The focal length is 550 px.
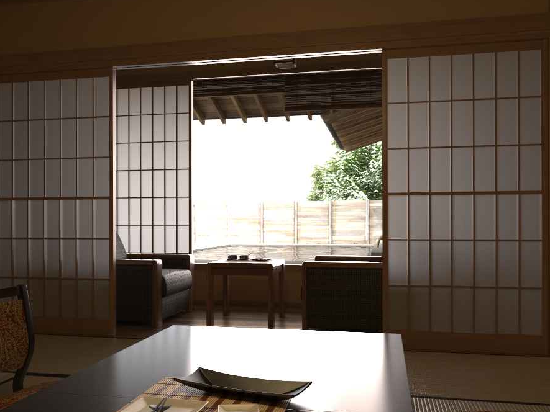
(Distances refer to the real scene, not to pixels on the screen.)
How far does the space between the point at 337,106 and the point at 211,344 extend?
3737 mm

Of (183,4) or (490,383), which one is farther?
(183,4)

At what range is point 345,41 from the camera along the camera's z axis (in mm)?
3628

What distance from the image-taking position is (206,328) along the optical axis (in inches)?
93.4

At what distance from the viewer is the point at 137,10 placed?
155 inches

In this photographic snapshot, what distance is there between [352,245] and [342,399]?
30.6ft

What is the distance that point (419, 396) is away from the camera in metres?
2.56

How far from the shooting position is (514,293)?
259 inches

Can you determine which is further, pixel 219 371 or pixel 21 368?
pixel 21 368

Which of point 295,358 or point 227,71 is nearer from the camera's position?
point 295,358

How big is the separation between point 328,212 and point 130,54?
25.8 ft

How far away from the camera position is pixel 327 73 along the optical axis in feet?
17.8

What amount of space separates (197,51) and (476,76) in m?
4.36

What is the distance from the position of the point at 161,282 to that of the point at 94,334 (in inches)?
25.3

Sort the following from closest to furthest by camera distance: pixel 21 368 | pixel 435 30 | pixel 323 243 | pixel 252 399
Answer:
pixel 252 399, pixel 21 368, pixel 435 30, pixel 323 243

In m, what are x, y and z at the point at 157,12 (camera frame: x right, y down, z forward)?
(-0.83, -1.37, 3.91)

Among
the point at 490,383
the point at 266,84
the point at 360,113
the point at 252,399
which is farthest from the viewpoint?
the point at 360,113

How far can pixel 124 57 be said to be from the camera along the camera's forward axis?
3926 mm

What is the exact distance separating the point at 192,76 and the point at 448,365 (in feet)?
12.4

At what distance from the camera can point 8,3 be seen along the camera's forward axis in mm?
4133

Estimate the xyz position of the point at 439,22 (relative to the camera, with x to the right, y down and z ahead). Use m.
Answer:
(1.03, -1.15, 3.52)

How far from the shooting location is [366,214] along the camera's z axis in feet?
36.8

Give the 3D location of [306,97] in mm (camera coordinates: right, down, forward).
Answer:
(305, -1064, 5451)
